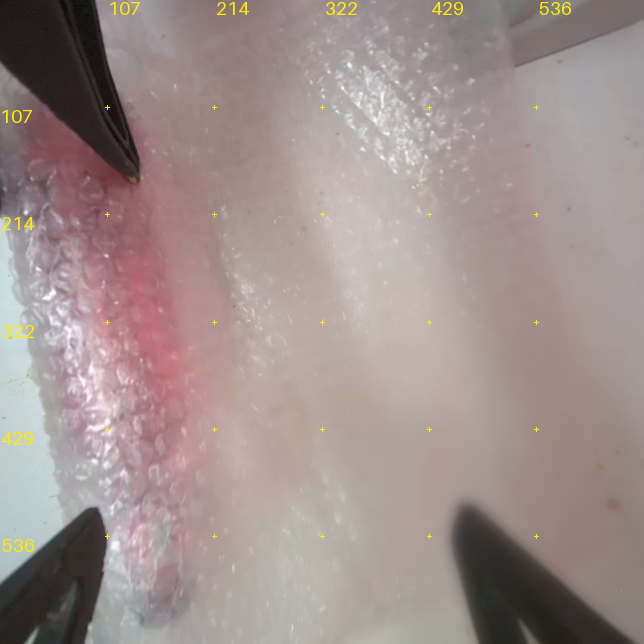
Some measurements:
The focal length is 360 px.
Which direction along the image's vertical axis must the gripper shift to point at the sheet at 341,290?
up
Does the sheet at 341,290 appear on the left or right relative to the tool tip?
right
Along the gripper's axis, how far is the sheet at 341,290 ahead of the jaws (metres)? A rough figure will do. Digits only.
0.12
